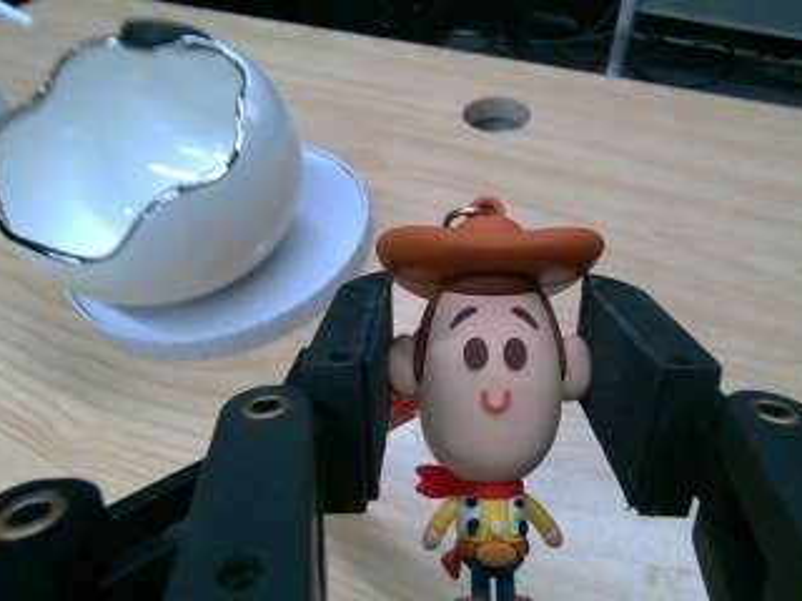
The breadth of the white egg-shaped bowl seen at (144, 161) is about 12.2 cm.
Of the white egg-shaped bowl seen at (144, 161) and the cowboy keychain seen at (489, 369), the one nearer the lens is the cowboy keychain.
From the cowboy keychain seen at (489, 369) to the white egg-shaped bowl seen at (144, 161) it is 28.3 cm.
